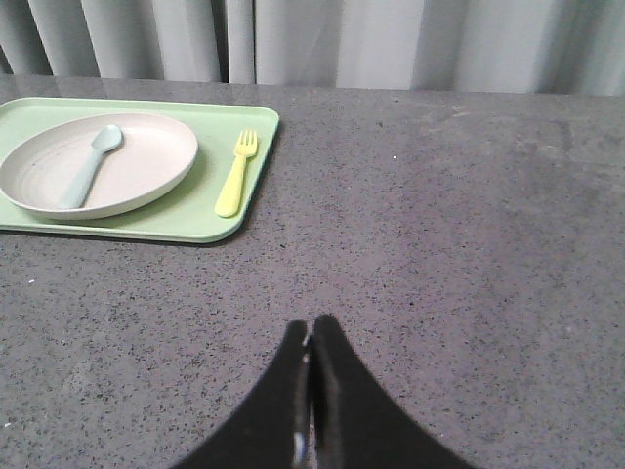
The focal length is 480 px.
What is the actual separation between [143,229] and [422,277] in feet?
0.839

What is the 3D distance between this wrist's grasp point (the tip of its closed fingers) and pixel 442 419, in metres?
0.220

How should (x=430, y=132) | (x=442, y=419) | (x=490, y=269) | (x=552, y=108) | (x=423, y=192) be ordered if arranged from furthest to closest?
1. (x=552, y=108)
2. (x=430, y=132)
3. (x=423, y=192)
4. (x=490, y=269)
5. (x=442, y=419)

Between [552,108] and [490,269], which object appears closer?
[490,269]

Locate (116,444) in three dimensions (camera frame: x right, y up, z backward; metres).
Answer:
(-0.116, -0.133, -0.292)

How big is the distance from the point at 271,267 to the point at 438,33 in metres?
0.436

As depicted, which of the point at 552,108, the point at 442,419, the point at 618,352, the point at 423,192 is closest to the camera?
the point at 442,419

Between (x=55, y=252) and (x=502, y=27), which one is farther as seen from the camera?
(x=502, y=27)

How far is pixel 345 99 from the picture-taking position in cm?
66.9

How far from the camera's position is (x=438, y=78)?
700 millimetres

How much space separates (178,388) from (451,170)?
0.356 m

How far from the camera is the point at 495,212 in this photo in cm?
46.3

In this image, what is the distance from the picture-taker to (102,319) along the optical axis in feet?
1.209

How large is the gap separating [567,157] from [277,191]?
0.325m

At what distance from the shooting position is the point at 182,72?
73.9 cm

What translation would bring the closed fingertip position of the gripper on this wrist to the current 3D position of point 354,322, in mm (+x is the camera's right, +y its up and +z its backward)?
(31, -43, -244)

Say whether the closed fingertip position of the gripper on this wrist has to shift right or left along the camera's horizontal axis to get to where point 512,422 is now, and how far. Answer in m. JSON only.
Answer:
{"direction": "right", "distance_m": 0.122}

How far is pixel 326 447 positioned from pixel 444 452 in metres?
0.017

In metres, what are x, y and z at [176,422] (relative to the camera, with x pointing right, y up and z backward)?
(-0.083, -0.124, -0.302)

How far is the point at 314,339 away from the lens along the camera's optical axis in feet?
0.330

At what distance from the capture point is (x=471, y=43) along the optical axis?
666 mm

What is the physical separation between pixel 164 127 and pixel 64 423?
365mm

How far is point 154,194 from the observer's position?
0.458 metres

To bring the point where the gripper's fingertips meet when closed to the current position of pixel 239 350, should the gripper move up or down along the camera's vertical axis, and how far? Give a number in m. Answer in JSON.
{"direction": "down", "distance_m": 0.059}

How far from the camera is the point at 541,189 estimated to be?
49.2cm

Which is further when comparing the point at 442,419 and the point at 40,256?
the point at 40,256

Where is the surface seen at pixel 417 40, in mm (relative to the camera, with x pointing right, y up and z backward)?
(146, 246, -651)
